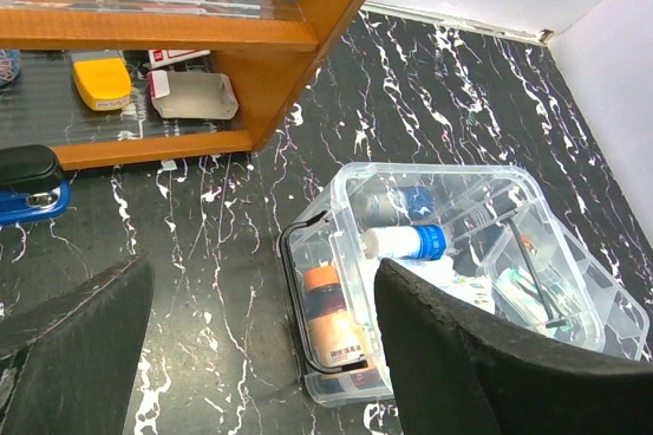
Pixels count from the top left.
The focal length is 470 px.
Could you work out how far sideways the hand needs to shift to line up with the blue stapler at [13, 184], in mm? Approximately 171 mm to the left.
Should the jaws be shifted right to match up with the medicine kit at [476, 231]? Yes.
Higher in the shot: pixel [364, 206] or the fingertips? Pixel [364, 206] is higher in the shot.
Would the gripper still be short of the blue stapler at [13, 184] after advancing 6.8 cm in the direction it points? Yes.
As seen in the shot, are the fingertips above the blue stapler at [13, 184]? No.
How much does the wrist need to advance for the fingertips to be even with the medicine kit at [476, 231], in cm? About 19.8 cm along the axis.
